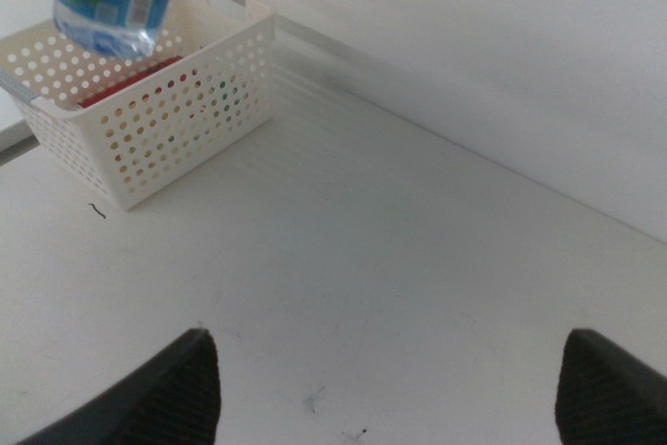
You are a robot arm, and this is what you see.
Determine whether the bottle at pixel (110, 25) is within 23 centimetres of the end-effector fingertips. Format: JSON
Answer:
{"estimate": false}
